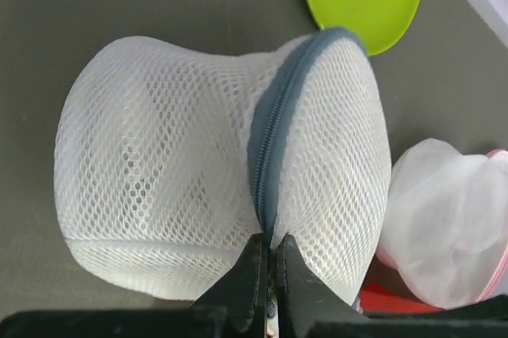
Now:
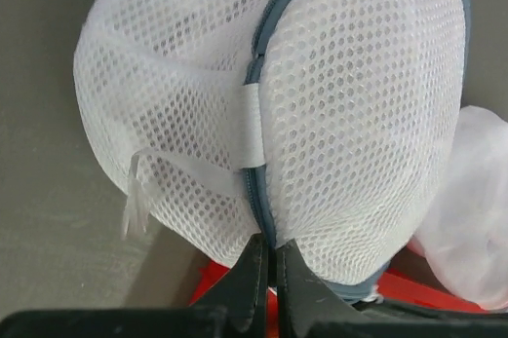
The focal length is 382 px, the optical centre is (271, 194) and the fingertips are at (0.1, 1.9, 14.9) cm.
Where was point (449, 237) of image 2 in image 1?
[419, 253]
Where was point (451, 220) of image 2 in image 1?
[420, 239]
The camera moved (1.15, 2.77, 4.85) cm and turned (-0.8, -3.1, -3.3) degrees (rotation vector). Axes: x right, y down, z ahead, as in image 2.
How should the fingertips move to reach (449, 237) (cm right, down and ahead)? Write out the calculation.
In image 1: (419, 253)
Lens distortion: small
Without the rotation = (419, 253) rotated by (0.8, 3.1, 3.3) degrees = (439, 258)
Parallax in y = 258 - 237 = 21 px
Pixels from centre = 258 - 194 = 64 px
Depth = (focal length * move down - pixels from centre * move ahead) / parallax = (382 * 2.77 - 64 * 4.85) / 21 = (1058.14 - 310.4) / 21 = 747.74 / 21 = 35.6 cm
Right of the camera ~ 16.8 cm
Down from the camera ~ 4.0 cm
Offset = (right, down, depth) - fingertips = (16.8, 4.0, 35.6) - (0.1, 1.9, 14.9) = (16.7, 2.1, 20.7) cm
Would the fingertips close on that exact spot? no
